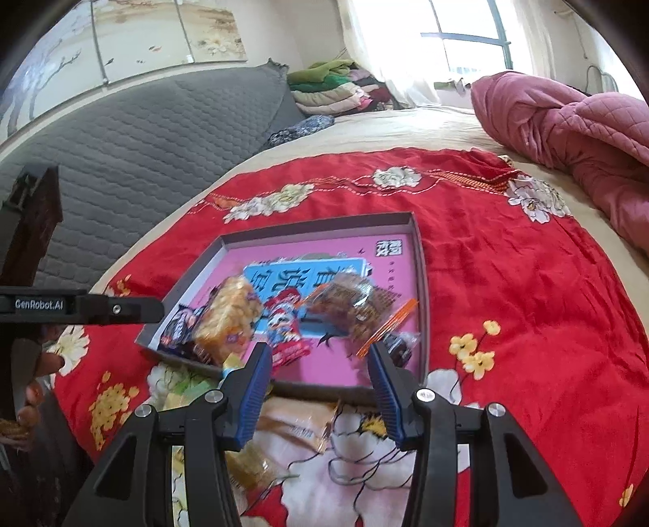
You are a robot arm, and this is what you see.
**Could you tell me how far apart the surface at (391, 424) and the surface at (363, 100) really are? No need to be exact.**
77in

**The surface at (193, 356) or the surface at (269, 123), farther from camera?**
the surface at (269, 123)

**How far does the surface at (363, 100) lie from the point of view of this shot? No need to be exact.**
57in

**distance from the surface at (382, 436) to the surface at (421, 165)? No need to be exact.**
19in

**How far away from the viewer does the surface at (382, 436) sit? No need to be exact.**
5in

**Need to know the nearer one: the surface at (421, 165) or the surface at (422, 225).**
the surface at (422, 225)

